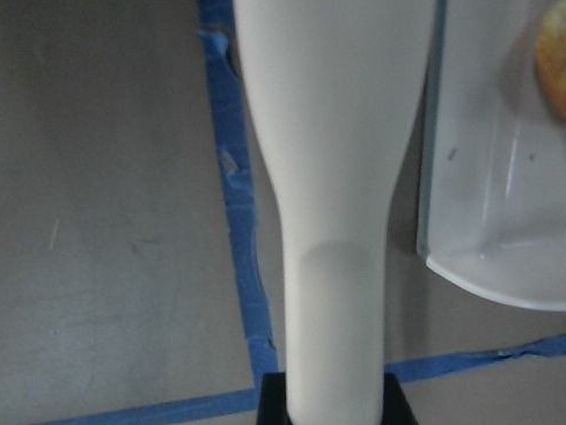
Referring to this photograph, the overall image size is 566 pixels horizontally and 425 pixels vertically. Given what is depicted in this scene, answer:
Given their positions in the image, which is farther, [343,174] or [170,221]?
[170,221]

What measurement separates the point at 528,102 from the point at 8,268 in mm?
180

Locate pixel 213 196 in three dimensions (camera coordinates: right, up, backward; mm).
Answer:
(-23, 5, -177)

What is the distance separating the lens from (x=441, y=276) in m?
0.195

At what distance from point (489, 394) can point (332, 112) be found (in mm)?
159

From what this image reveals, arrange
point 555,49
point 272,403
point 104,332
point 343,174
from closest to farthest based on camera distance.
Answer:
point 343,174, point 272,403, point 555,49, point 104,332

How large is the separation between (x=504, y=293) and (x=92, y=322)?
0.149 m

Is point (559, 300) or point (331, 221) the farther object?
point (559, 300)

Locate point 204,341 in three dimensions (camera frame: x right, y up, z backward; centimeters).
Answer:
(-2.8, -4.6, -19.3)

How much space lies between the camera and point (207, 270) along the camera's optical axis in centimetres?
18.5

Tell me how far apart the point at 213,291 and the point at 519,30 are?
0.433 ft

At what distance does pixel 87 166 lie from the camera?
17.0 cm

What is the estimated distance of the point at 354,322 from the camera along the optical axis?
0.405 ft

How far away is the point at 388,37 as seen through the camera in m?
0.102

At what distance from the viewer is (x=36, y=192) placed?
0.560 ft

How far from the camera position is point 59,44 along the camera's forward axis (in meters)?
0.158

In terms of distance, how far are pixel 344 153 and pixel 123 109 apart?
3.33 inches

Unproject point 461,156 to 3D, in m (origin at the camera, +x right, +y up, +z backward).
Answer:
(0.060, 0.019, -0.182)

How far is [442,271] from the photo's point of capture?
0.194 meters

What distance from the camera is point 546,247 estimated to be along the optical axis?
0.196 meters

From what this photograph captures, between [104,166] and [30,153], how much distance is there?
22 mm

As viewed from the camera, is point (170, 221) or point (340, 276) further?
point (170, 221)

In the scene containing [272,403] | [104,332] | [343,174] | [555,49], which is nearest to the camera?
[343,174]
